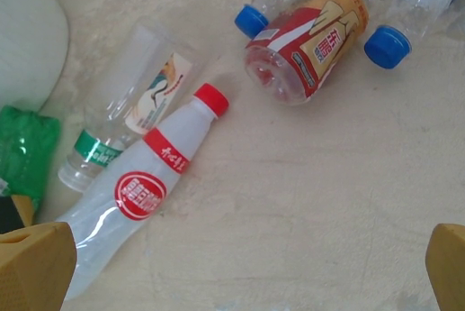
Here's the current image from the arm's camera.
- To move the white red-capped bottle near <127, 193> away from the middle of the image, do I slide it left or right?
A: left
B: right
- A
- Going straight to the labelled bottle near <290, 58> from the blue cap near <387, 47>, does the wrist move toward the image's left or right side?
A: left
B: right
- A
- To increase the gap between the white red-capped bottle near <127, 193> and the labelled bottle near <290, 58> by moving only the white red-capped bottle near <127, 193>, do I sweep it right or left in the image?
A: right
B: left
- B
